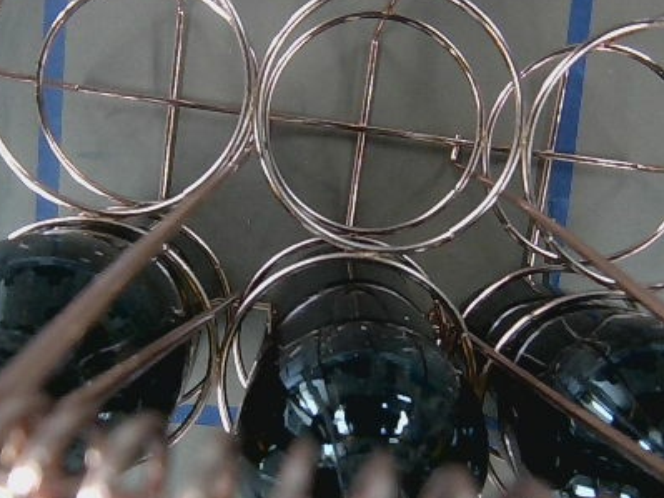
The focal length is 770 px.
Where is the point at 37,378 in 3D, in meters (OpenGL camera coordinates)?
(-0.061, -0.027, -0.159)

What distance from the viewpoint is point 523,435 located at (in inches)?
9.38

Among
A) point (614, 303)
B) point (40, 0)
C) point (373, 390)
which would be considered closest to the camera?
point (373, 390)

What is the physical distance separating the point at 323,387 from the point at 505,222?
190mm

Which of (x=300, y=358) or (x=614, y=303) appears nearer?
(x=300, y=358)

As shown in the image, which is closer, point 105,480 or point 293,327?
point 105,480

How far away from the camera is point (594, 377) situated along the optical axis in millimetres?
218

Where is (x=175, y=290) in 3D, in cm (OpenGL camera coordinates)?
(-4.5, -1.2, -22.2)

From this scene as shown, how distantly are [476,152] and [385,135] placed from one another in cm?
6.9

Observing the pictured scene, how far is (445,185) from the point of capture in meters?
0.363

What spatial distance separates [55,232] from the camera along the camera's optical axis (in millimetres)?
215

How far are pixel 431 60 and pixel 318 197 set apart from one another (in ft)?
0.265

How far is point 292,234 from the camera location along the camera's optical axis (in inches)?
14.32

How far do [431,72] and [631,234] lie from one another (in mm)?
122

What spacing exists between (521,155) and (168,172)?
6.38 inches

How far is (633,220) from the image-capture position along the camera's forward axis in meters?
0.369

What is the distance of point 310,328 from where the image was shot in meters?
0.219

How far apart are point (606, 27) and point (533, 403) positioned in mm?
203

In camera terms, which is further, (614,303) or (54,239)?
(614,303)

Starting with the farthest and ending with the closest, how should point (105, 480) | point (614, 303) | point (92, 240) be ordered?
point (614, 303), point (92, 240), point (105, 480)

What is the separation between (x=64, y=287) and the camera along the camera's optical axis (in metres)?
0.197

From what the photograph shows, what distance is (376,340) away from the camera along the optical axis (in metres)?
0.206

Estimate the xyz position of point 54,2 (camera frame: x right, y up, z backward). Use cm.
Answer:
(-12.4, 11.0, -34.8)
